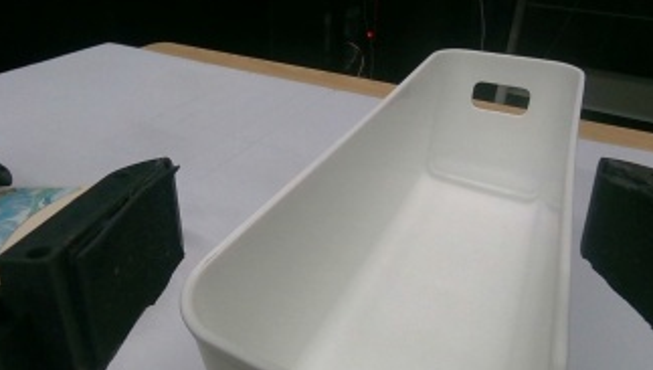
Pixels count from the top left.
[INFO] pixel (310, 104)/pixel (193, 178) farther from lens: pixel (310, 104)
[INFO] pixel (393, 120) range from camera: 24.8 centimetres
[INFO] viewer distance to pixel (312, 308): 21.0 centimetres
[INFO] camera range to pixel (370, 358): 21.2 centimetres
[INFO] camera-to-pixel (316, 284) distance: 20.6 centimetres
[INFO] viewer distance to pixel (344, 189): 21.0 centimetres
